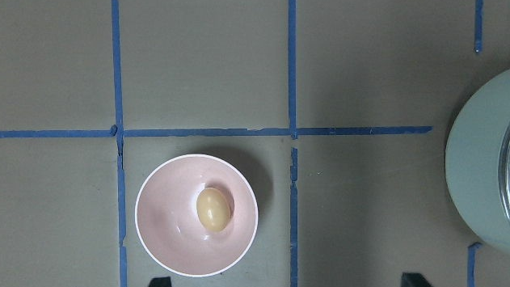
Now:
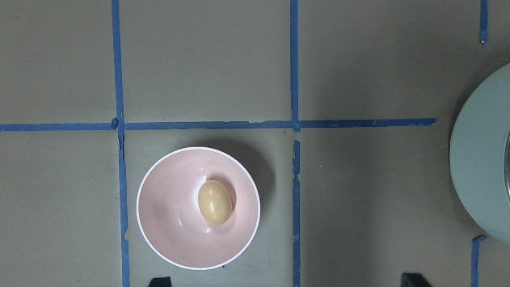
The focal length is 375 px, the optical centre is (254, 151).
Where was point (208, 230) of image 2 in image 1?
[207, 237]
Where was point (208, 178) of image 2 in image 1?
[207, 185]
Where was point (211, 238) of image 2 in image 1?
[209, 245]
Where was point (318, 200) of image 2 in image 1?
[316, 207]
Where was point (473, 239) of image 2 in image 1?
[469, 246]
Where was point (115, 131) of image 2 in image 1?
[114, 138]
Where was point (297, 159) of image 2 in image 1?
[294, 166]
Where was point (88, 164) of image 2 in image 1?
[87, 171]
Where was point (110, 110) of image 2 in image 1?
[109, 117]
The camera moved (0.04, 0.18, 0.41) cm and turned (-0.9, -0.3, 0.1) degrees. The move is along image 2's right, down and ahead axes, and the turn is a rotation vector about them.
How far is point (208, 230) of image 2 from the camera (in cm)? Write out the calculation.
In image 1: (207, 237)
Lens distortion: small
Without the rotation = (207, 237) rotated by (0.9, 0.3, -0.1) degrees = (209, 231)
Parallax in x = 209 - 208 = 1 px, too small to triangulate
Estimated depth ≈ 50.5 cm
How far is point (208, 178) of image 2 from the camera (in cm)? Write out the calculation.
In image 1: (207, 185)
Lens distortion: small
Without the rotation = (207, 185) rotated by (0.9, 0.3, -0.1) degrees = (209, 179)
Parallax in x = 209 - 208 = 1 px, too small to triangulate
Estimated depth ≈ 50.9 cm
